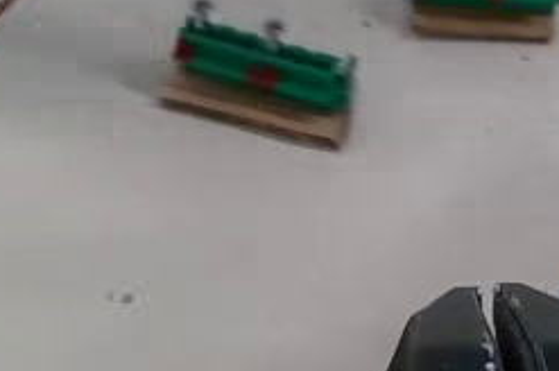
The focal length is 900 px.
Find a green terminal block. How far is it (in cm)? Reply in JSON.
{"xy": [315, 80], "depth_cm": 23.6}
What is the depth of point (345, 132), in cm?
24.5
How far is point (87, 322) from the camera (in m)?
0.206
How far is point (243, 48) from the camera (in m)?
0.236
